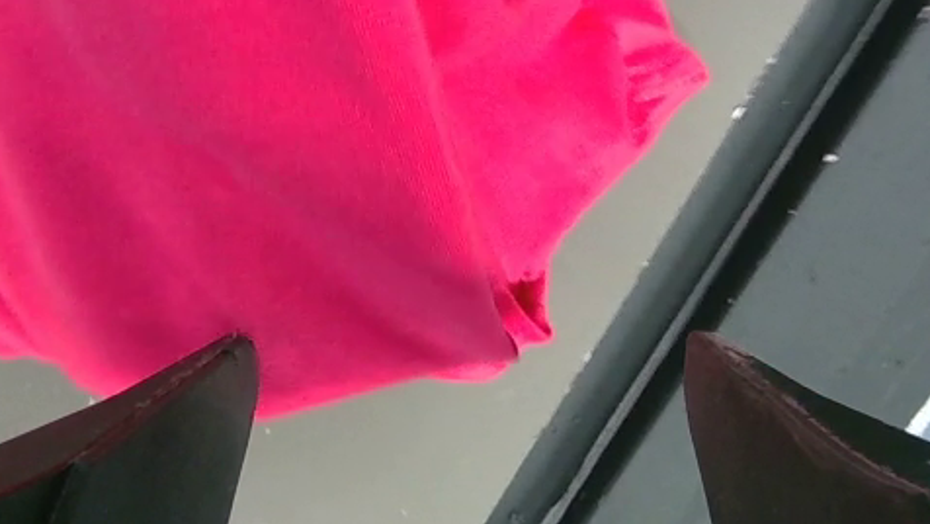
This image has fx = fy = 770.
end effector to the red cloth at 198,63 axial: 2.3 cm.
required lateral move for the red cloth at 198,63: Left.
